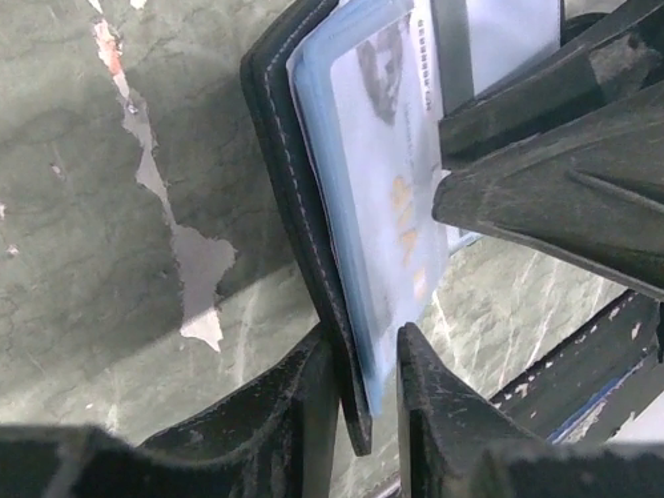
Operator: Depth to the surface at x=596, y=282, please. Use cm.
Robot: Approximately 29.0 cm
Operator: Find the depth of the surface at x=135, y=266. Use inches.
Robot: Approximately 5.7 in
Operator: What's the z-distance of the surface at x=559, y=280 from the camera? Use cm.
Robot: Approximately 26.7 cm
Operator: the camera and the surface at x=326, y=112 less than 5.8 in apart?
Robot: Yes
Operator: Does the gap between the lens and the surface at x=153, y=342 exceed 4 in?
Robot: Yes
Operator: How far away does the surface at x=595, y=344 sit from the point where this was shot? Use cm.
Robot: Approximately 31.5 cm
